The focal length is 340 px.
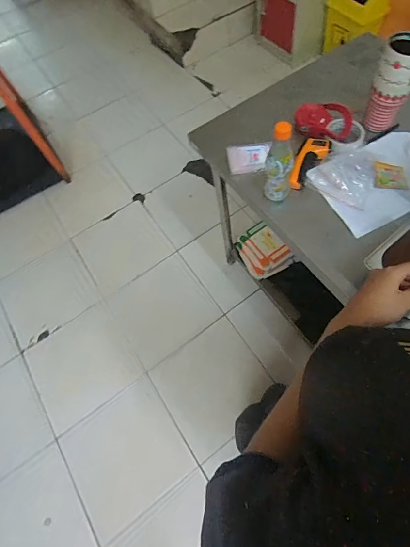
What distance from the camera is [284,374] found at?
1.538 metres

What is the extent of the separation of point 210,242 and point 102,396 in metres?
0.872

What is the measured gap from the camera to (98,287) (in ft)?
5.660

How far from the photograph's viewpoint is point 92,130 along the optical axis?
2501mm

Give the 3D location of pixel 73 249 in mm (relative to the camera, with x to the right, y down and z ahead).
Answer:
(-654, -132, 1778)

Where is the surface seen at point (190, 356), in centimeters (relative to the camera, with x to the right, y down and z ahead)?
(-5.9, 36.6, 160.5)

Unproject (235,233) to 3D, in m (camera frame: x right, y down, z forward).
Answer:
(0.135, -0.177, 1.481)

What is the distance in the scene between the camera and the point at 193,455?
144.1 centimetres

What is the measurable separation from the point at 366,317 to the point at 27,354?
5.222ft

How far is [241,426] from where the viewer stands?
108.8 cm

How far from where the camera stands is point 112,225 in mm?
1764

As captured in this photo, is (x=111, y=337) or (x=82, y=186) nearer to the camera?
(x=111, y=337)

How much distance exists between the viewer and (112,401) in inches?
62.29

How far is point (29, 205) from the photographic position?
2.058 metres

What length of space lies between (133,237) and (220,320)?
2.011 ft

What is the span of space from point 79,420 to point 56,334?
0.387m

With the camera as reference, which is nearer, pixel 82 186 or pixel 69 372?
pixel 69 372

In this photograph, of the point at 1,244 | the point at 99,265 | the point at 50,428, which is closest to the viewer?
the point at 50,428

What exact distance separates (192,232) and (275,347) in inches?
28.43

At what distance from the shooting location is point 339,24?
1904 mm

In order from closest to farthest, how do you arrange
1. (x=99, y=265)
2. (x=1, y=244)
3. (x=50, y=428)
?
(x=50, y=428)
(x=99, y=265)
(x=1, y=244)

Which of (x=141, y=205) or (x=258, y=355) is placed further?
(x=141, y=205)

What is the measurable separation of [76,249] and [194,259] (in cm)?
58.5
